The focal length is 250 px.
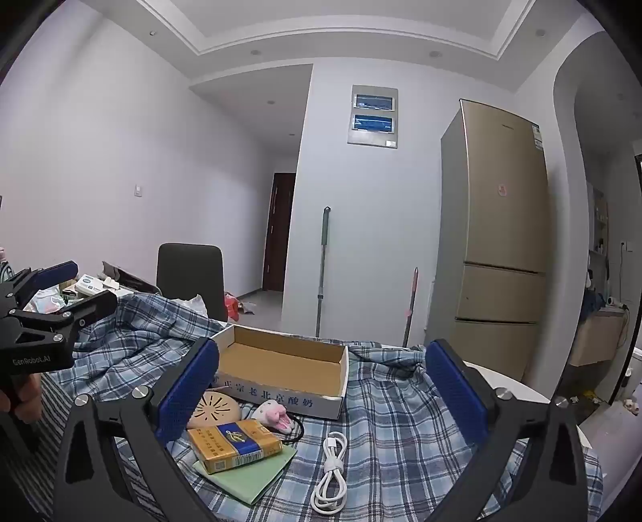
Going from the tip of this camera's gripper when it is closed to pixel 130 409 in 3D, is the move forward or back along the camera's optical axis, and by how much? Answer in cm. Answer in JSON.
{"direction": "back", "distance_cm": 7.7}

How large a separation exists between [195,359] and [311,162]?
161.3 cm

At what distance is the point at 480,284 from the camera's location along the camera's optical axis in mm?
927

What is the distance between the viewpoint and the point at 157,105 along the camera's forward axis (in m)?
1.425

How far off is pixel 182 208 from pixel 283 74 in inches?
62.61

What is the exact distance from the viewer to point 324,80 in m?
1.459

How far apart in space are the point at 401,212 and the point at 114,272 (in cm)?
148.2

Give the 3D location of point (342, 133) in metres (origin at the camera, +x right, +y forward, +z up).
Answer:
(0.154, 1.472, 0.903)

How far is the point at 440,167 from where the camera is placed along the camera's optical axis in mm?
1371

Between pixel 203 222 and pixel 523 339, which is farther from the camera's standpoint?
pixel 203 222

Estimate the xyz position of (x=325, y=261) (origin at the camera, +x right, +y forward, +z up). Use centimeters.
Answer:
(3.6, 154.4, 4.4)

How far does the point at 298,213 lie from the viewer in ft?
5.120

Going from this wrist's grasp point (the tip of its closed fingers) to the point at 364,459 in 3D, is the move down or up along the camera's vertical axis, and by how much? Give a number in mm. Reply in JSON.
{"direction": "down", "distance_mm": 168}

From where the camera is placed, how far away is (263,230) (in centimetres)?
428.5

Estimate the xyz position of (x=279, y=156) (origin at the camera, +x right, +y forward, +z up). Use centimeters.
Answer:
(-76.0, 426.9, 209.4)

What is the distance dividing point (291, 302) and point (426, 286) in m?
0.872

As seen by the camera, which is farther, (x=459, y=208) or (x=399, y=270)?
(x=399, y=270)

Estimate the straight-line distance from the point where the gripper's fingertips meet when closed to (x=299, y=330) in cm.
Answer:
151.8

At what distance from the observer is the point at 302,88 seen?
1.895 m

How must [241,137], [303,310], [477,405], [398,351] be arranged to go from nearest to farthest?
[477,405], [398,351], [303,310], [241,137]

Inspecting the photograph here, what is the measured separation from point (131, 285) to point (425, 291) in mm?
1502

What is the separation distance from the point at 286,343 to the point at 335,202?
1196mm

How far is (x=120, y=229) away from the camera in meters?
1.402

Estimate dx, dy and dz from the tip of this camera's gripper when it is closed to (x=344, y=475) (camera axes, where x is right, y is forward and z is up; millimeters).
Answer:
(24, 58, -178)

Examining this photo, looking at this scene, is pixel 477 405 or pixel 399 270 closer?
pixel 477 405

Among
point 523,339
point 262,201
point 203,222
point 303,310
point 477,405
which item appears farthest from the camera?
point 262,201

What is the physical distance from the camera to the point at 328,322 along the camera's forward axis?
5.104ft
